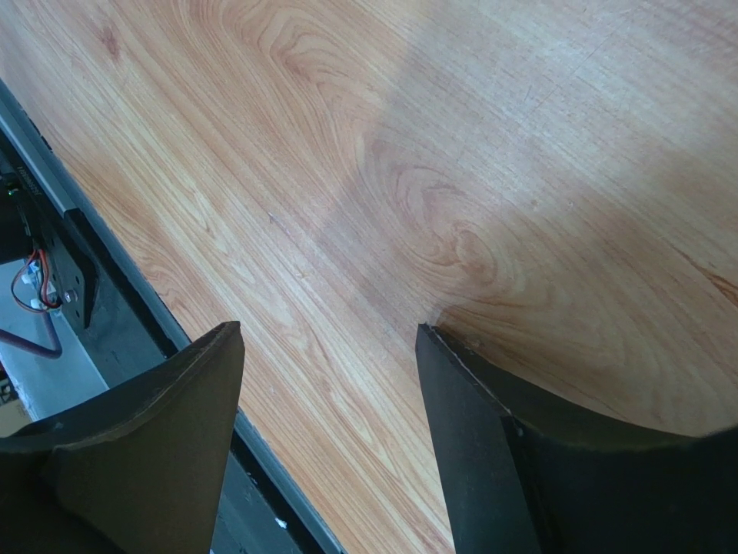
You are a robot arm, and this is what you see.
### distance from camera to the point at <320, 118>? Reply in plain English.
It's 15.4 cm away.

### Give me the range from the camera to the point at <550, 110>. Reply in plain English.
11.0 cm, roughly.

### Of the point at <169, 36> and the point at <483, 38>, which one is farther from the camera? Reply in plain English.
It's the point at <169, 36>.

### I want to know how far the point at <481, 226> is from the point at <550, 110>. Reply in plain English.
That's roughly 3.3 cm.

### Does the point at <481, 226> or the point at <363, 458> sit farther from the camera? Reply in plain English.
The farther one is the point at <363, 458>.

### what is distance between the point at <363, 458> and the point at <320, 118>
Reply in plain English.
They're about 13.1 cm apart.

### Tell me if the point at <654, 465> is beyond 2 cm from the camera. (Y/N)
Y

